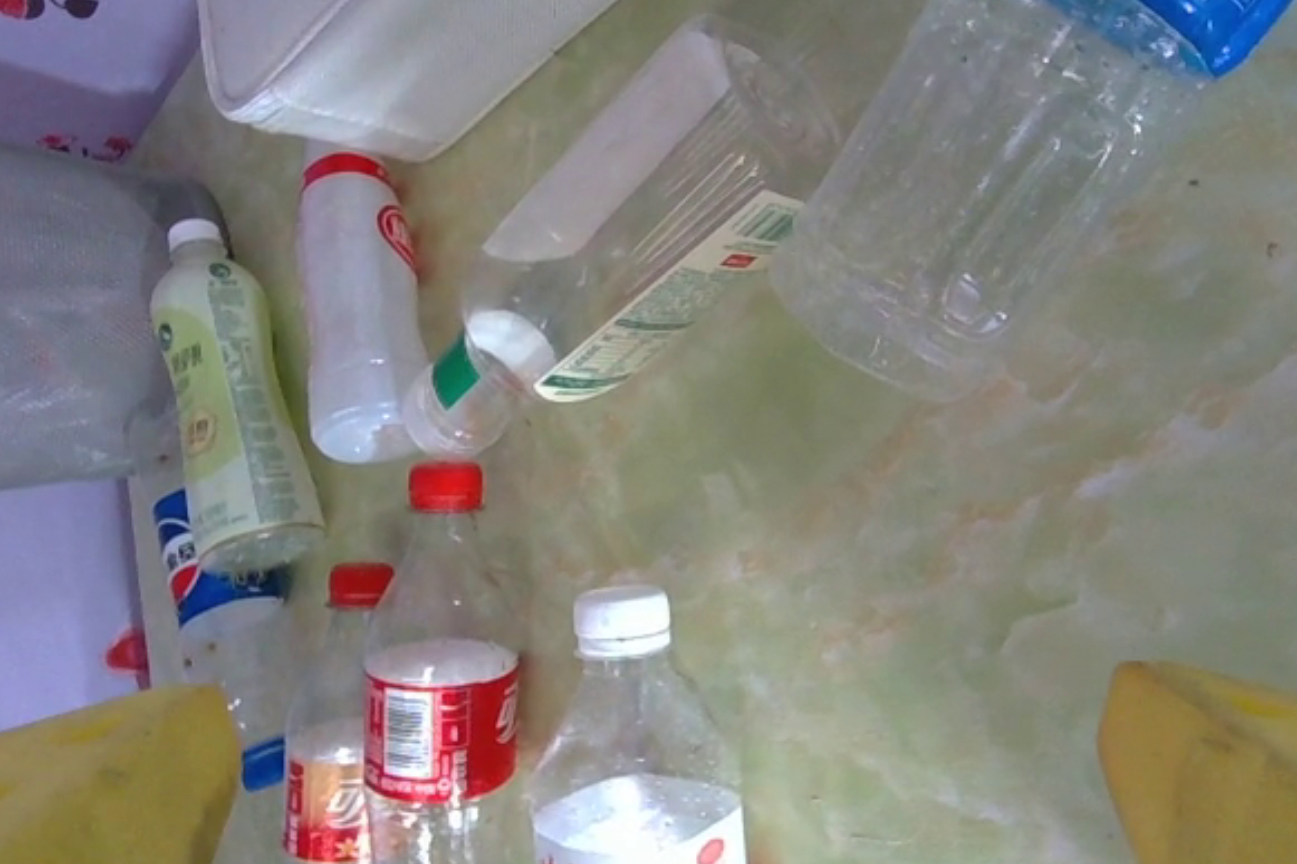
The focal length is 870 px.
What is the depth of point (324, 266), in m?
0.391
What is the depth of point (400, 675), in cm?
33.5
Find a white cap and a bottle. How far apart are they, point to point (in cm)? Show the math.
White cap: pixel (621, 621), depth ~ 28.1 cm
Bottle: pixel (635, 804), depth ~ 26.8 cm
Gap in the image plane ~ 5.4 cm
Depth gap = 28.1 - 26.8 = 1.3 cm
Distance = sqrt(gap in the image plane**2 + depth gap**2) = sqrt(5.4**2 + 1.3**2) = 5.6 cm
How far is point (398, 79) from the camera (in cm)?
35.2
